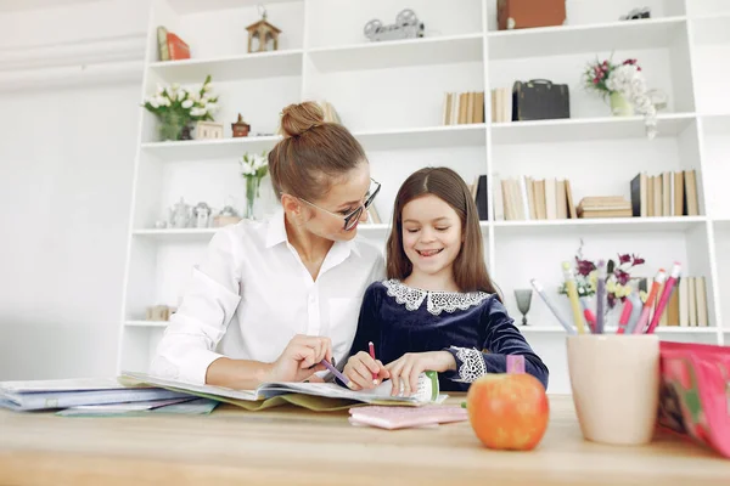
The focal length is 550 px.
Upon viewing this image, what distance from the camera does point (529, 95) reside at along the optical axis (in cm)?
294

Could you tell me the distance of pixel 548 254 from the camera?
3061mm

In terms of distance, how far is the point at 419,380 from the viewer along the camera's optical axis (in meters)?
1.02

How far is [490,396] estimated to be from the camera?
590 millimetres

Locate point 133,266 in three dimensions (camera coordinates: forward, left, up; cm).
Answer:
(323, 136, -14)

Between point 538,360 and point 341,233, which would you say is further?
point 341,233

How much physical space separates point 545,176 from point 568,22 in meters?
0.93

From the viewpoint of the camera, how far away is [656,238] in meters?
2.95

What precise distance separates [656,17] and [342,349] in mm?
2716

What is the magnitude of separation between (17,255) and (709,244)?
4.30m

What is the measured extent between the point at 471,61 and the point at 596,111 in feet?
2.54

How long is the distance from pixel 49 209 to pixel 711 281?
4.09 meters

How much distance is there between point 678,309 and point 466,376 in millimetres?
1992

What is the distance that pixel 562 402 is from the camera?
3.15ft

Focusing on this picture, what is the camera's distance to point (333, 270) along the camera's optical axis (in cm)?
166

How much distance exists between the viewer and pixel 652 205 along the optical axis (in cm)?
277

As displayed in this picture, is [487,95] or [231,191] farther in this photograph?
[231,191]

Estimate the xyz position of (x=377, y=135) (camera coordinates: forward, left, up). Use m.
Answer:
(3.00, -0.07, 0.59)

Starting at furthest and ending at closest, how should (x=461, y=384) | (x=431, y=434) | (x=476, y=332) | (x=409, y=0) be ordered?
(x=409, y=0) > (x=476, y=332) > (x=461, y=384) > (x=431, y=434)

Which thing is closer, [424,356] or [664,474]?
[664,474]

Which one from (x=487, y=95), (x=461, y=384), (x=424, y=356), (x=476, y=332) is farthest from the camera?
(x=487, y=95)

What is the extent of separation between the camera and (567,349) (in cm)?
64

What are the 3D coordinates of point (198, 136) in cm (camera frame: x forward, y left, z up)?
(335, 101, 65)
